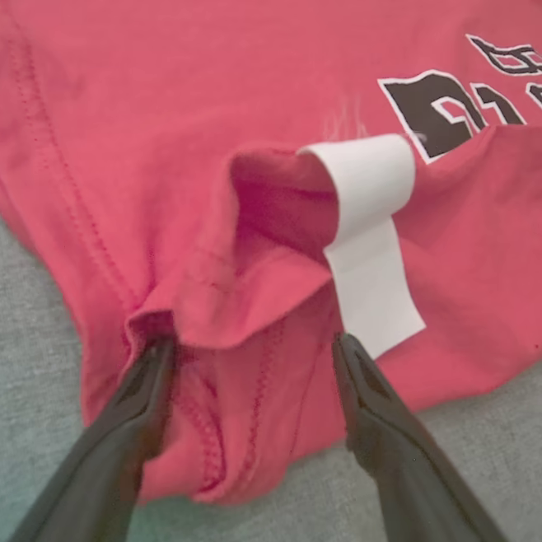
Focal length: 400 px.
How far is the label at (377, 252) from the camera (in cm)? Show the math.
True size ≈ 5.6 cm
Edge pixels: (356, 140), (396, 345)
Apparent size = √((396 - 356)² + (345 - 140)²) = 209 px
Depth = focal length · true size / apparent size = 400 · 5.6 / 209 = 10.7 cm
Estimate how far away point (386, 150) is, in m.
0.094
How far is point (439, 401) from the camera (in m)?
0.119
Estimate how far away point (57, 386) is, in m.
0.091
